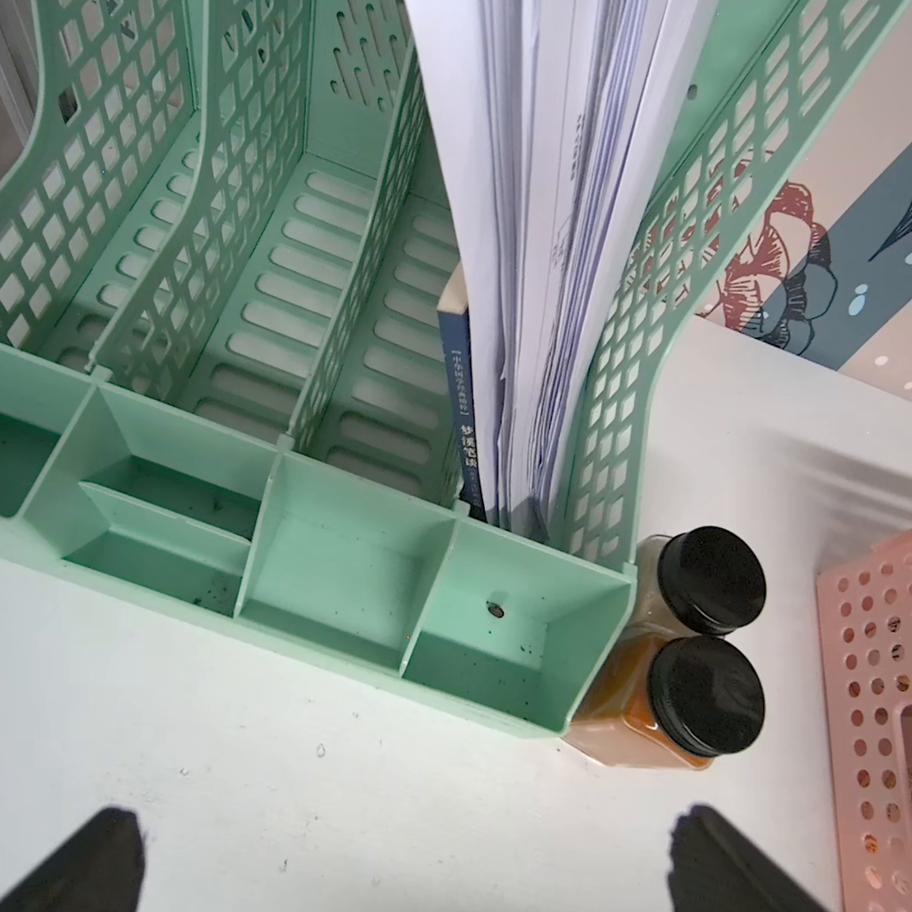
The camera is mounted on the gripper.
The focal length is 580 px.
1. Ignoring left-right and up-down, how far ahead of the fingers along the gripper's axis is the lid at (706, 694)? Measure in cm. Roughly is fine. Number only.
11
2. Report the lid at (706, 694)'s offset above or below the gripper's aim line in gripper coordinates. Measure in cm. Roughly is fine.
8 down
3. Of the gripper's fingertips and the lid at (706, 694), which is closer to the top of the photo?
the lid at (706, 694)
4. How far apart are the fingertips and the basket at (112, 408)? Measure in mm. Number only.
220
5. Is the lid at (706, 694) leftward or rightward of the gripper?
right
